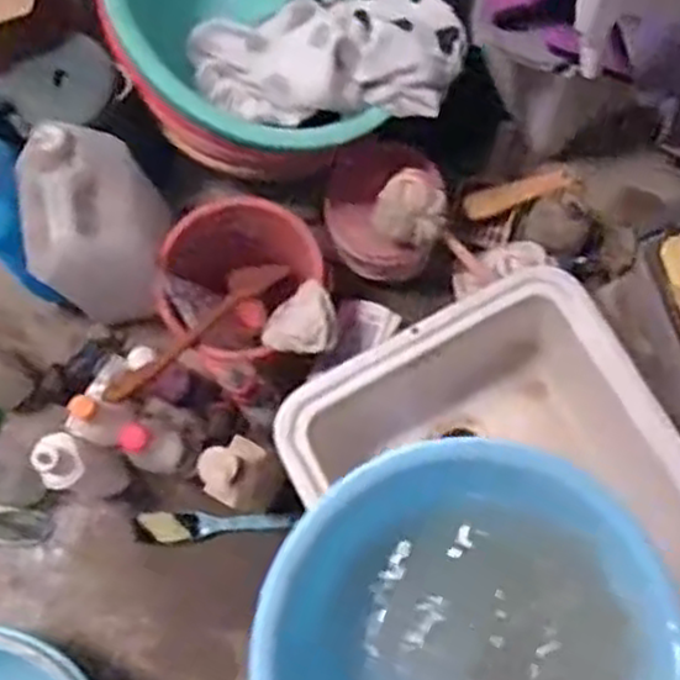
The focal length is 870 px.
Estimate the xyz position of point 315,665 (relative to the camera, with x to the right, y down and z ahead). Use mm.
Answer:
(-15, 204, 534)

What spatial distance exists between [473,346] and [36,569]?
2.255 feet

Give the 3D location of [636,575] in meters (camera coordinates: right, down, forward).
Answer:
(0.183, 0.145, 0.513)

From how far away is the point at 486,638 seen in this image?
1.753 ft

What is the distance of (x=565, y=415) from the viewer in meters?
1.155

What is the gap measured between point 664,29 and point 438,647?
0.830 m

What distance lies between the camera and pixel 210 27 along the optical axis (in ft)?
3.782

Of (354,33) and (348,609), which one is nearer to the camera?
(348,609)

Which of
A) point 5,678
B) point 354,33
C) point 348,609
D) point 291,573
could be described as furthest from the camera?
point 5,678

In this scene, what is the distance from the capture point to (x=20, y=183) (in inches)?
43.34

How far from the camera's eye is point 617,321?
1.135 m

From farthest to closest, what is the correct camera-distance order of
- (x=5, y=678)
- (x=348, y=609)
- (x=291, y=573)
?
1. (x=5, y=678)
2. (x=348, y=609)
3. (x=291, y=573)

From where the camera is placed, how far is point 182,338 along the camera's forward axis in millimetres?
1105

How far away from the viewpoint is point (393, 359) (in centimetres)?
101.7

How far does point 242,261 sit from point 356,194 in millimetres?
191

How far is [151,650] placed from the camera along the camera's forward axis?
1229 millimetres

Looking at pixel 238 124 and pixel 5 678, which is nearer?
pixel 238 124

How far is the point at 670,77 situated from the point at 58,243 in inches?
30.09

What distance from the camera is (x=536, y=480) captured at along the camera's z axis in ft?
1.750

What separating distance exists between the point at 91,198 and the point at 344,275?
332mm

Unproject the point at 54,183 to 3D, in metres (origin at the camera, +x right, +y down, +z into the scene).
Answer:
(-0.329, -0.179, 1.087)

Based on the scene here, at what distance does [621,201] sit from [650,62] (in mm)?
285
